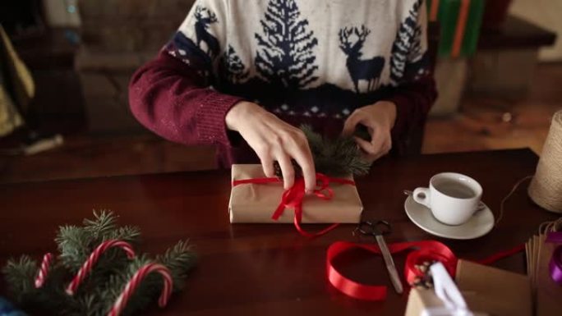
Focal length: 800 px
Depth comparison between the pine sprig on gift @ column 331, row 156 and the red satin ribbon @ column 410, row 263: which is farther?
The pine sprig on gift.
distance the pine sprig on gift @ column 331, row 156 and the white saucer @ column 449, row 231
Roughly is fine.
219 mm.
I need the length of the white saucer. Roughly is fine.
131 mm.
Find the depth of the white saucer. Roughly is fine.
1191 mm.
